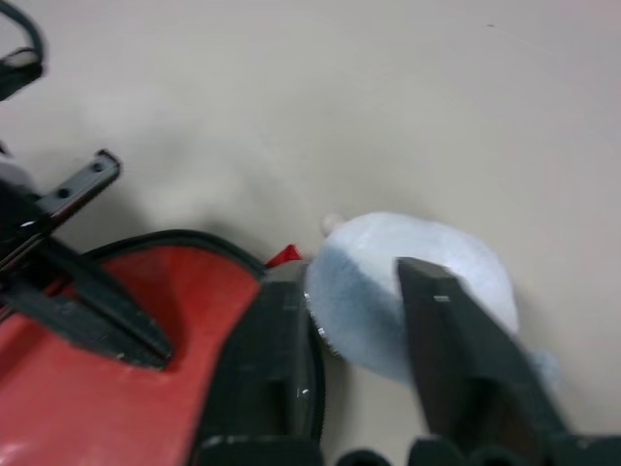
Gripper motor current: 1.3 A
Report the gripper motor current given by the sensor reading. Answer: 1.3 A
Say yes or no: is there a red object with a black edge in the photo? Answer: Yes, there is.
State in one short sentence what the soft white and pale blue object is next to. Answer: It is next to the red object with black edging.
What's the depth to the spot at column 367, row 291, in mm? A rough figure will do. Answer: 118
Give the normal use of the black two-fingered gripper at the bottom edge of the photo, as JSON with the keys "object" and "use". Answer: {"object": "black two-fingered gripper", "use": "grasping and holding objects"}
